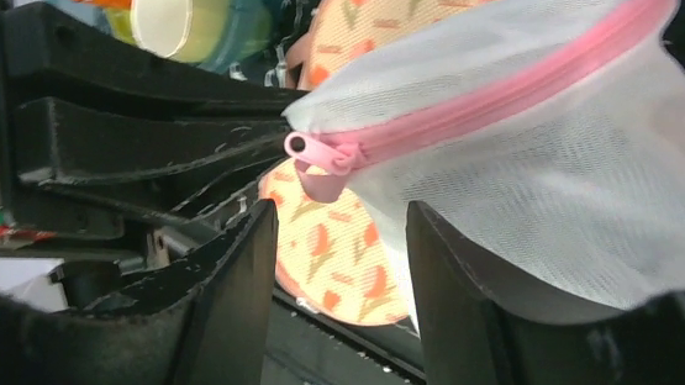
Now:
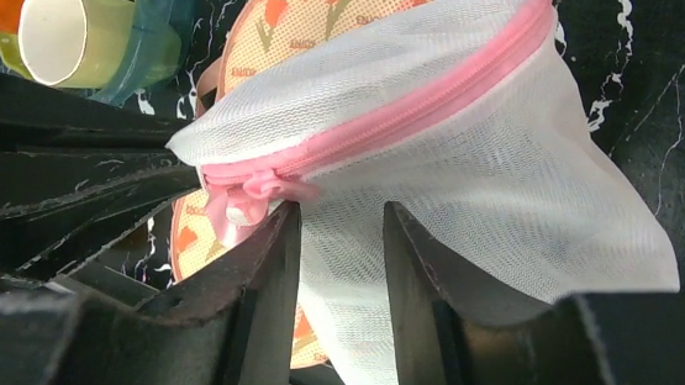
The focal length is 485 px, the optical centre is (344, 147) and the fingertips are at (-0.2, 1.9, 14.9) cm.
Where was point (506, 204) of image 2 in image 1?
[584, 200]
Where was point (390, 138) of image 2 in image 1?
[466, 126]
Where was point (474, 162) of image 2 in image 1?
[550, 155]
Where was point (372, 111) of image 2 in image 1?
[452, 99]
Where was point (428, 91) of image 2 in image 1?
[509, 83]
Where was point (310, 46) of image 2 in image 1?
[392, 25]
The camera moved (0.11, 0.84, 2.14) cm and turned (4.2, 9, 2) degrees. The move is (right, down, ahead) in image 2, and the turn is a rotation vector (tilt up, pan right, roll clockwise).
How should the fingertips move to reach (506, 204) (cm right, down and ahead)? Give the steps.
Match in image 1: (584, 200)
Lens distortion: too large to triangulate
Estimated depth ≈ 16.1 cm
Right of the camera = (x - centre x) × depth / focal length = (506 - 344) × 16.1 / 485 = 5.4 cm
Down from the camera = (y - centre y) × depth / focal length = (204 - 147) × 16.1 / 485 = 1.9 cm
Offset = (right, down, depth) - fingertips = (5.4, 1.9, 16.1) - (-0.2, 1.9, 14.9) = (5.6, 0.0, 1.2) cm
Between the fingers? no
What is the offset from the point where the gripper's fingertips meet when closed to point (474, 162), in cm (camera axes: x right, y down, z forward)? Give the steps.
Match in image 1: (550, 155)
Lens distortion: small
With the camera's turn undone = (550, 155) rotated by (-4.2, -9, -2) degrees = (466, 184)
Shift in y = 184 - 162 = 22 px
Pixels from centre = 184 - 147 = 37 px
Depth = (focal length × move down - pixels from centre × move ahead) / shift = (485 × 0.84 - 37 × 2.14) / 22 = (407.4 - 79.18) / 22 = 328.22 / 22 = 14.9 cm
Right of the camera = (x - centre x) × depth / focal length = (474 - 344) × 14.9 / 485 = 4.0 cm
Down from the camera = (y - centre y) × depth / focal length = (162 - 147) × 14.9 / 485 = 0.5 cm
Offset = (right, down, depth) - fingertips = (4.0, 0.5, 14.9) - (-0.2, 1.9, 14.9) = (4.2, -1.4, 0.0) cm
Between the fingers? maybe
